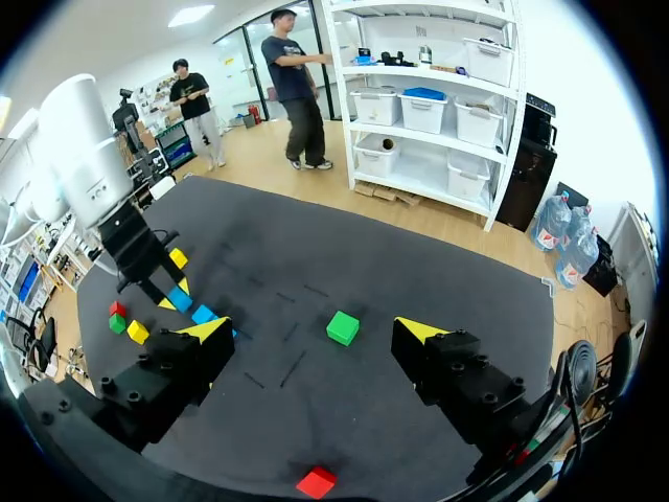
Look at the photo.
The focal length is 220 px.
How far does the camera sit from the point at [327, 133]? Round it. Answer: around 106 inches
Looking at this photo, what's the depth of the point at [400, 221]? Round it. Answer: around 56 inches
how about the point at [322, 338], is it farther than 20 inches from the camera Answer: no
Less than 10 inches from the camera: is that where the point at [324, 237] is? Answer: no
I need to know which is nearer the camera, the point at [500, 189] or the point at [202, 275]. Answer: the point at [202, 275]
